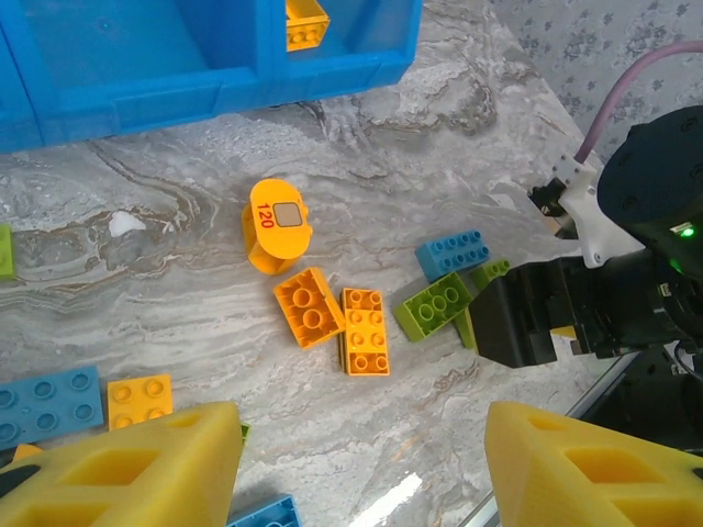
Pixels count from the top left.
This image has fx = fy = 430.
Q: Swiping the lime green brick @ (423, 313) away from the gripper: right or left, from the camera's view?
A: right
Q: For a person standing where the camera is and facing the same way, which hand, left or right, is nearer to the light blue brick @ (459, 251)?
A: right
